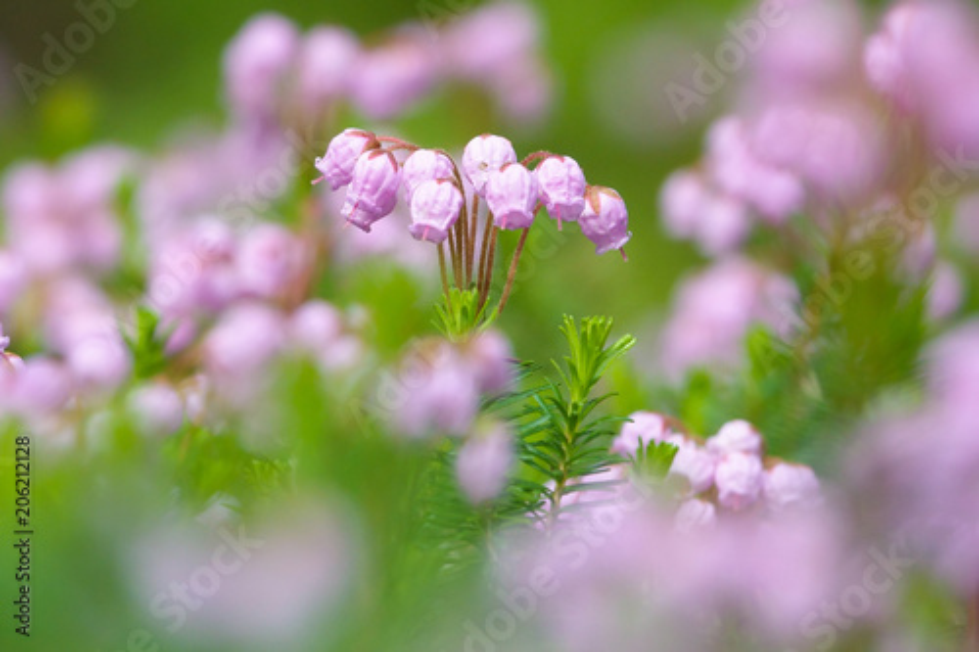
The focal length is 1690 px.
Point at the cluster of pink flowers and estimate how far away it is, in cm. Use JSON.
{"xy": [480, 177], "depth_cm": 15.6}
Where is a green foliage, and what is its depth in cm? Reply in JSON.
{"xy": [568, 418], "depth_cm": 15.0}
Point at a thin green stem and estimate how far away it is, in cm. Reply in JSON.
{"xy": [513, 271], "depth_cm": 15.4}
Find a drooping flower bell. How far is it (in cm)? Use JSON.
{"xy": [372, 188], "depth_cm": 15.7}
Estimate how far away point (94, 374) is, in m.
0.166
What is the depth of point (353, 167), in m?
0.161
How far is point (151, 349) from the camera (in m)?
0.174
